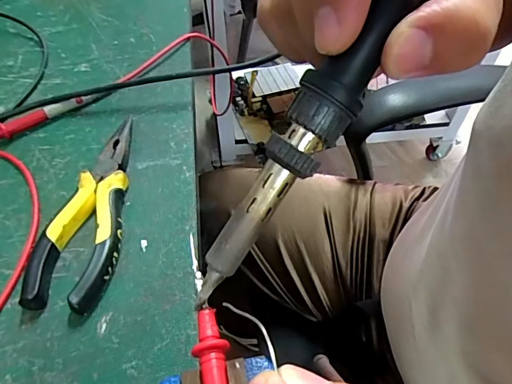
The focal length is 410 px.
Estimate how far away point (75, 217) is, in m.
0.27
